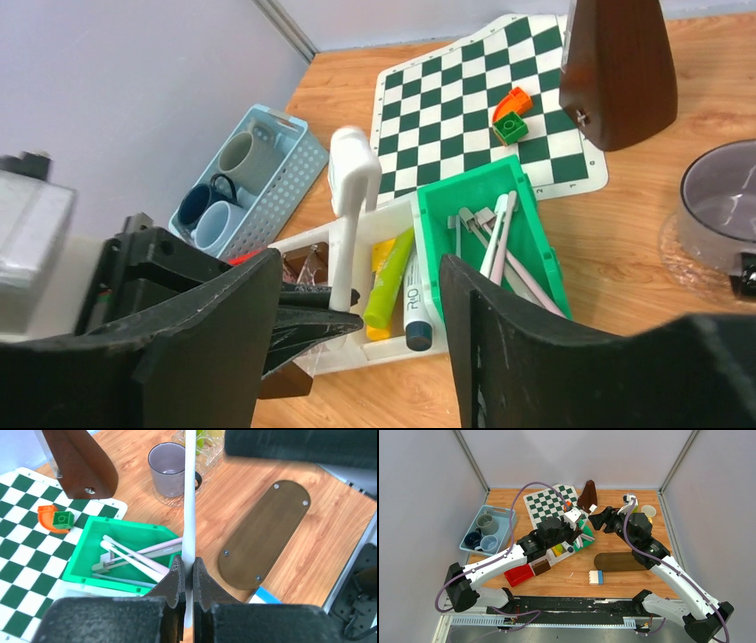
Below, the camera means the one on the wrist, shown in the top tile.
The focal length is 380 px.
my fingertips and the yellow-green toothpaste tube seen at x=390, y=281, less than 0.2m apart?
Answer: no
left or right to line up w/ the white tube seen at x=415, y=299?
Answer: right
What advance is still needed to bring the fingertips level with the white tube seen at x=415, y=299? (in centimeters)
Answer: 11.3
